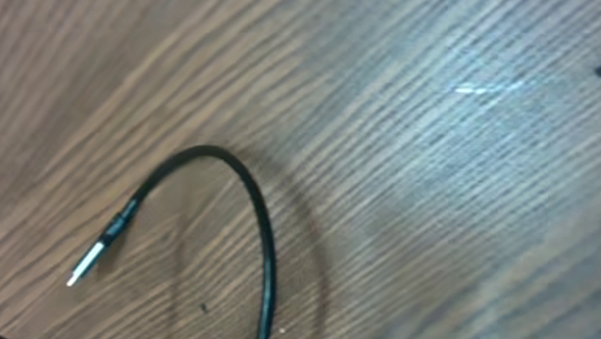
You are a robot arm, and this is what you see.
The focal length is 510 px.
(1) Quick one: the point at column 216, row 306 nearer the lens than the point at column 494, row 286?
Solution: No.
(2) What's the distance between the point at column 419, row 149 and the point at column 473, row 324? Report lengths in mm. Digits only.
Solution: 70
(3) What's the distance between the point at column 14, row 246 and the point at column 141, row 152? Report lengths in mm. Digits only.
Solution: 110
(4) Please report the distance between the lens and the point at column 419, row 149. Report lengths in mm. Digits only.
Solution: 191
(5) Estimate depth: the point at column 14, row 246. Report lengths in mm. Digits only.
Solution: 299
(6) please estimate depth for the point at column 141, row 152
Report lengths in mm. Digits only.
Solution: 254
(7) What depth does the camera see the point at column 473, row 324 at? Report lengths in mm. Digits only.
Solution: 183
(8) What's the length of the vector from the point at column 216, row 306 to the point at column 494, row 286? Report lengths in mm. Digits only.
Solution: 127
